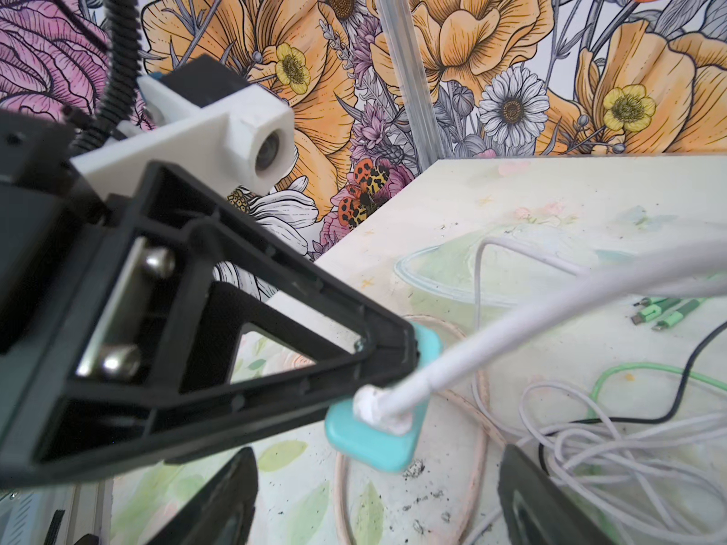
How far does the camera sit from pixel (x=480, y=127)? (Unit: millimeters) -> about 598 millimeters
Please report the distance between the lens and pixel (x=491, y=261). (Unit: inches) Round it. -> about 14 inches
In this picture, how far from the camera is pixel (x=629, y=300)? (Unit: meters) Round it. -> about 0.25 meters
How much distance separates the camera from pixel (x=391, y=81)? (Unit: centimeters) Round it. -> about 63 centimeters
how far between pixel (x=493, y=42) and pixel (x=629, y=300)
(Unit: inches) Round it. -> about 17 inches
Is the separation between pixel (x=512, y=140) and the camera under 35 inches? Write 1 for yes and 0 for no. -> 1
